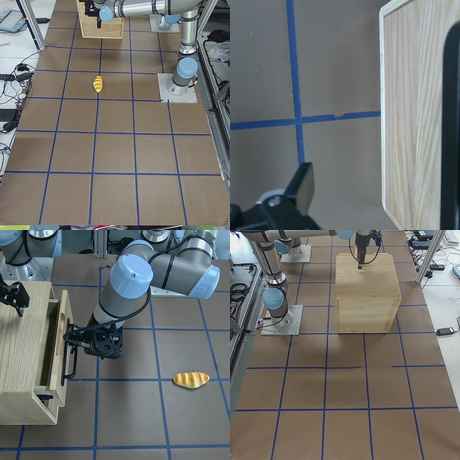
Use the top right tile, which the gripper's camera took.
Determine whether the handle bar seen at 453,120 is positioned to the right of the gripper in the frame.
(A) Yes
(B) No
(A)
